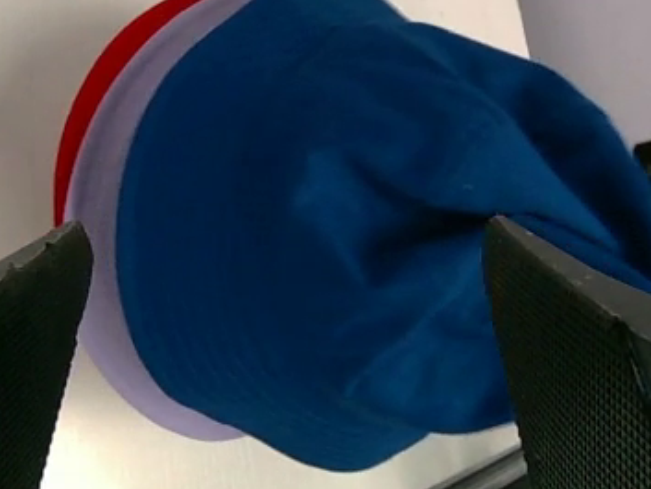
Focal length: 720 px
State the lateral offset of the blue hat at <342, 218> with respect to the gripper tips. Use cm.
2.1 centimeters to the right, approximately.
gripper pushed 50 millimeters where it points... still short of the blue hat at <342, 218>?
Yep
